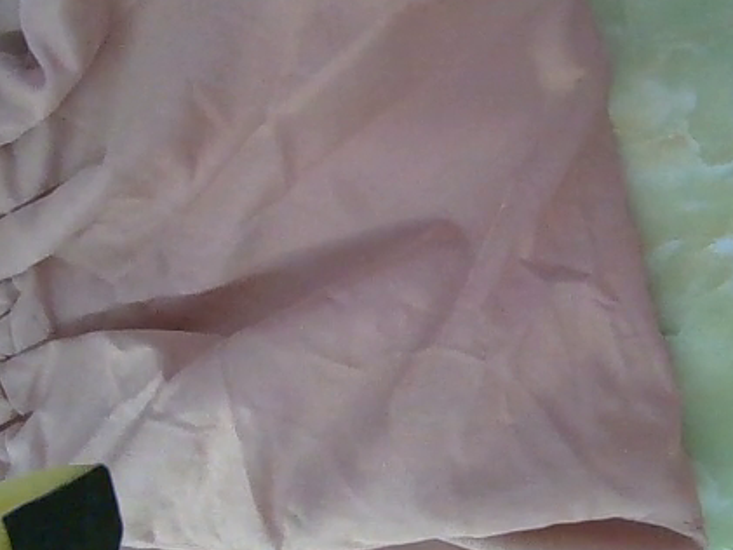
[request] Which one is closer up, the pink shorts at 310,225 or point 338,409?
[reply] Going with point 338,409.
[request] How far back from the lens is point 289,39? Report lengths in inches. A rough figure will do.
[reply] I'd say 8 inches.
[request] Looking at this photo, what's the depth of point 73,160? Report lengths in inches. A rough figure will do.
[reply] Roughly 9 inches.
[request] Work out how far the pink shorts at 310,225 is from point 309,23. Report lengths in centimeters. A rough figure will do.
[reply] Straight line: 6 centimeters.
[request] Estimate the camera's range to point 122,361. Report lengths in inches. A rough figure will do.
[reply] Somewhere near 8 inches.
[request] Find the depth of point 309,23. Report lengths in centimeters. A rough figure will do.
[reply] Maybe 21 centimeters.
